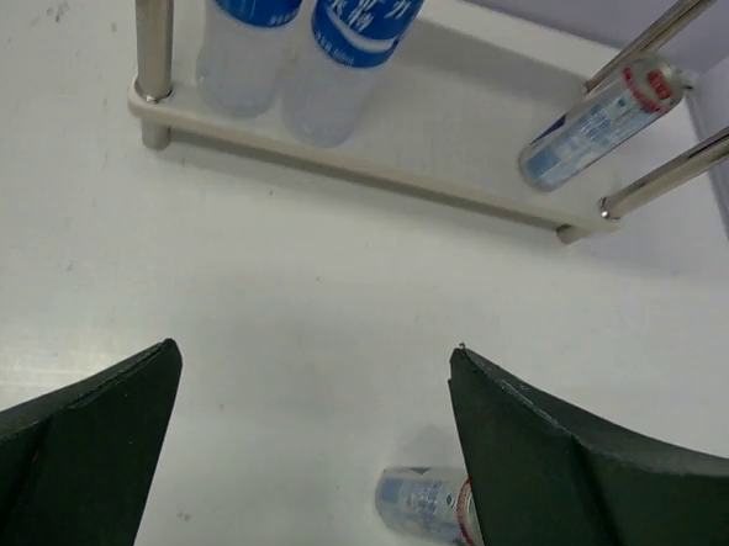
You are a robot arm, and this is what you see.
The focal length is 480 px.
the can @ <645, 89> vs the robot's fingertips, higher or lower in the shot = higher
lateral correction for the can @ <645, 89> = right
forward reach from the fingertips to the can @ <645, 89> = 28.1 cm
